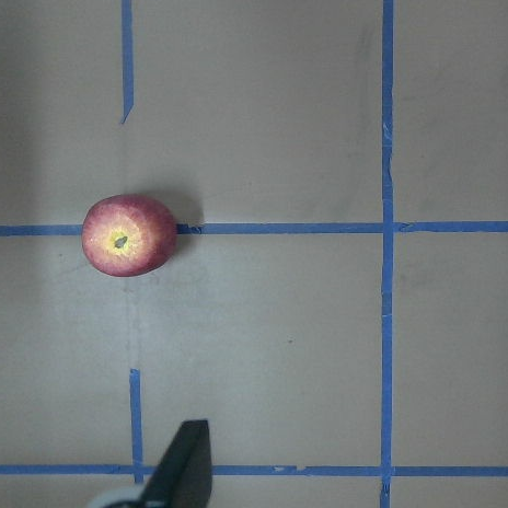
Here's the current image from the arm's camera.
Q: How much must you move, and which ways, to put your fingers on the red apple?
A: 17.5 centimetres left, 3.7 centimetres up, 26.8 centimetres forward
